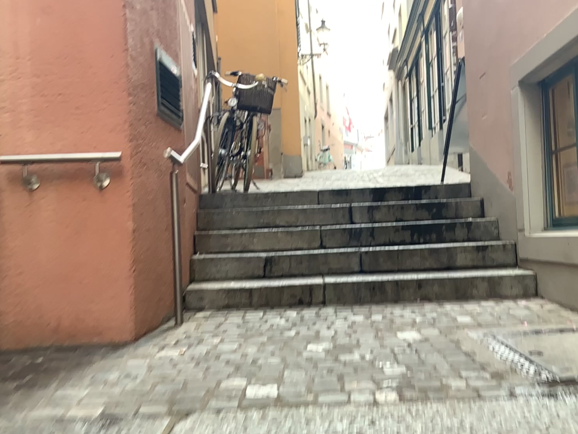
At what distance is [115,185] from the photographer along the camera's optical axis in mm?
2839

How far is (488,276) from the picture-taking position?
145 inches

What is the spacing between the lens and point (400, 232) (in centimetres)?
448

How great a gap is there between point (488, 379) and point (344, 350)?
25.3 inches

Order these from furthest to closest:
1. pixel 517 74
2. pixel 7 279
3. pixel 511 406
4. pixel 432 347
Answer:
pixel 517 74
pixel 7 279
pixel 432 347
pixel 511 406

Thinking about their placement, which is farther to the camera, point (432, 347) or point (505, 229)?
point (505, 229)

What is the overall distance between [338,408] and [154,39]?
2.35m

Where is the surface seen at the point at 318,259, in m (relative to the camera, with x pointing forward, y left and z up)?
(4.15, -0.19, -0.28)

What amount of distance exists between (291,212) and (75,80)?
2.21m

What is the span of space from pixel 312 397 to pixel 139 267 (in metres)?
1.36

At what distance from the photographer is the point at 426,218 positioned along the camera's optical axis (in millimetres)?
4607

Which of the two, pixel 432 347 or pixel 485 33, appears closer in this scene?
pixel 432 347

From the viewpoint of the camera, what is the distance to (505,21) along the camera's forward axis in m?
3.97

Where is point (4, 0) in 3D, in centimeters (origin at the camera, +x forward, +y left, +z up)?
(285, 127, 97)

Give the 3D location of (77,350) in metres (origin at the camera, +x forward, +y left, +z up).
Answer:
(2.71, 0.90, -0.57)

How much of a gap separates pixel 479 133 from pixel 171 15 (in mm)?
2343

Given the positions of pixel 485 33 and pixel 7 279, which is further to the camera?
pixel 485 33

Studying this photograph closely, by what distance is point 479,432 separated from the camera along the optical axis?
1543 millimetres

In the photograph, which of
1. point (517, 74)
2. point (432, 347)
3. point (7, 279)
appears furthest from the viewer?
point (517, 74)

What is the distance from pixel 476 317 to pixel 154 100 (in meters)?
1.98

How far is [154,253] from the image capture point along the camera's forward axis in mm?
3145

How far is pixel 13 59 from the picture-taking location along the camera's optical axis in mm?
2845

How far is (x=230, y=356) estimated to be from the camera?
247 cm
